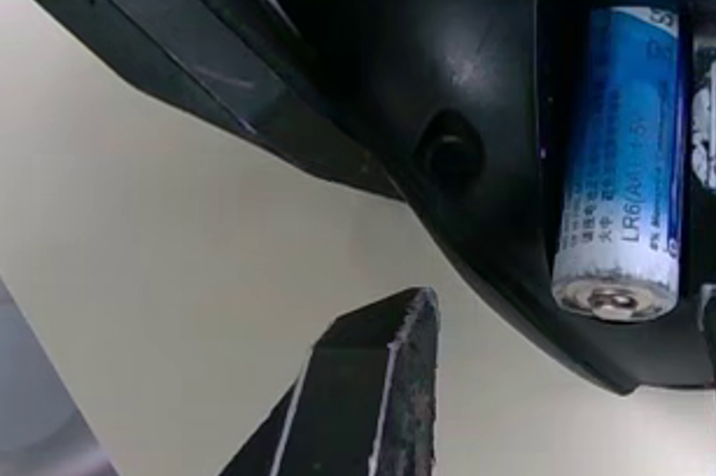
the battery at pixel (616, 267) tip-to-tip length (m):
0.037
